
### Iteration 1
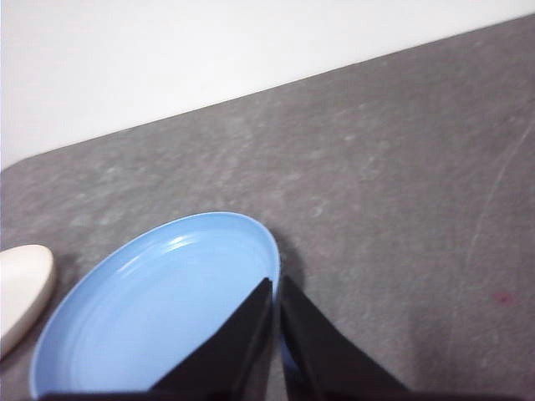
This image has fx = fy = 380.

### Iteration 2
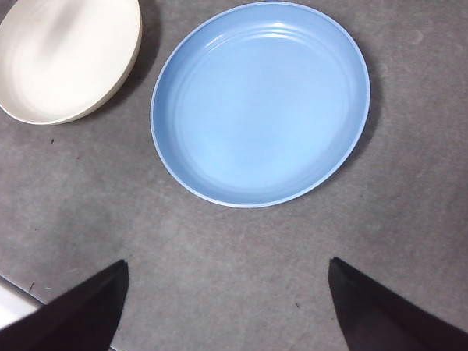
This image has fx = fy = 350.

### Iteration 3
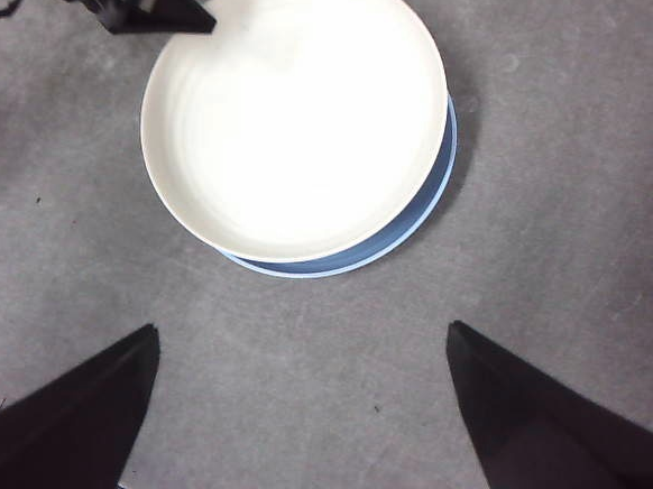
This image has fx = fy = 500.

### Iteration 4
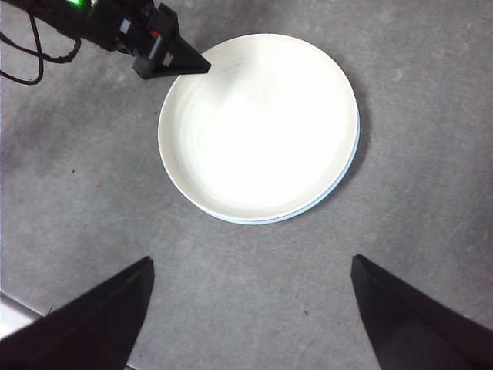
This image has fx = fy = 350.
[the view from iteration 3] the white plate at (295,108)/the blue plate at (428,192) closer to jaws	The blue plate.
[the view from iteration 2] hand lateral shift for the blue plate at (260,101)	1.2 in to the right.
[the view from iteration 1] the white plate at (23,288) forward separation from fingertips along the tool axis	9.4 in.
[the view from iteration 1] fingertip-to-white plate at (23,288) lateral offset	10.6 in to the left.
